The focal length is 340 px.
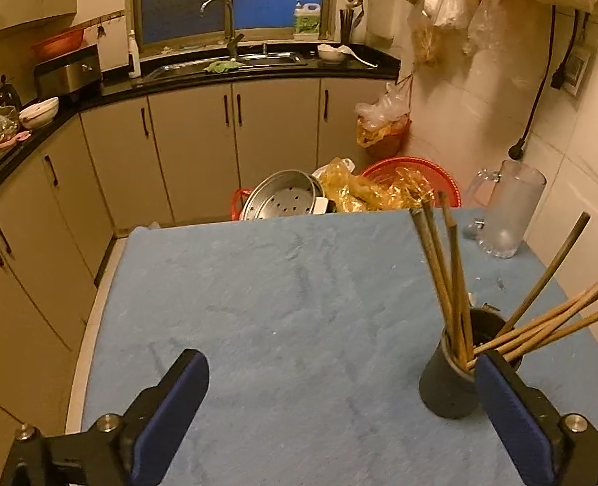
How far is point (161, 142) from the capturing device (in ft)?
4.423

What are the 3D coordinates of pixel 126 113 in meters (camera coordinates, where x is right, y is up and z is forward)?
(-0.754, 0.556, 1.225)

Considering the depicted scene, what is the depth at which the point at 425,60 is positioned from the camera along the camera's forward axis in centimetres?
91.0

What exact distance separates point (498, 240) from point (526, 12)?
0.489m

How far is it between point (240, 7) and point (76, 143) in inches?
44.10

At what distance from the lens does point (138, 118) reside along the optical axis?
1.253 m

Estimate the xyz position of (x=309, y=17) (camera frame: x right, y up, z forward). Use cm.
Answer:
(2.1, 124.0, 152.7)

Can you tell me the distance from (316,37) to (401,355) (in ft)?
5.888

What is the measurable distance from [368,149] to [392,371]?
113.5cm

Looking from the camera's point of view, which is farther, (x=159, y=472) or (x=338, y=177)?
(x=338, y=177)

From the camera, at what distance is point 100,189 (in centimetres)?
143.6

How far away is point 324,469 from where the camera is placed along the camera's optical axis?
10.21 inches

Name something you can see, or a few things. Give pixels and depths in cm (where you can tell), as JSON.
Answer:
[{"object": "dark round holder", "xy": [449, 384], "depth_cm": 25.7}, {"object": "red basket", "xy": [416, 181], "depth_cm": 93.8}, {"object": "steel steamer pan", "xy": [280, 202], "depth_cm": 92.2}, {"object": "blue table", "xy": [285, 311], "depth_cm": 40.9}, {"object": "frosted glass mug", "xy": [508, 213]}]

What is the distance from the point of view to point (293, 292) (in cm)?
43.1

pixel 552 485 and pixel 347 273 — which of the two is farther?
pixel 347 273

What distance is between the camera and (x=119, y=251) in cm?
157.3

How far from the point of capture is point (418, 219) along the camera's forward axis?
0.737 feet
